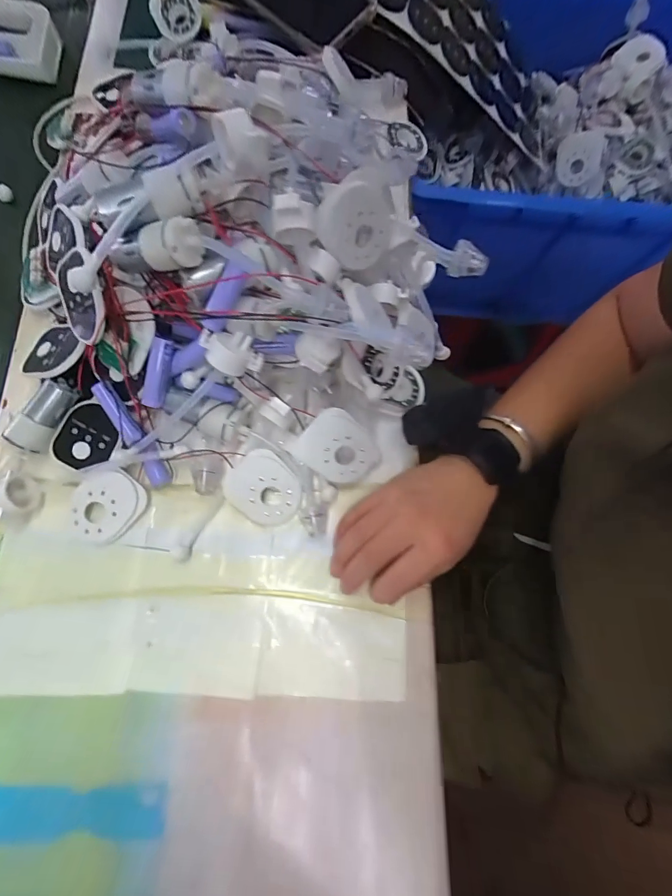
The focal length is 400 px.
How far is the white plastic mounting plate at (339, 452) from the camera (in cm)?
30.2
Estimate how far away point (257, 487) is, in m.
0.300
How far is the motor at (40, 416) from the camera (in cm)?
29.8
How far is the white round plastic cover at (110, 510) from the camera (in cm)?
29.7
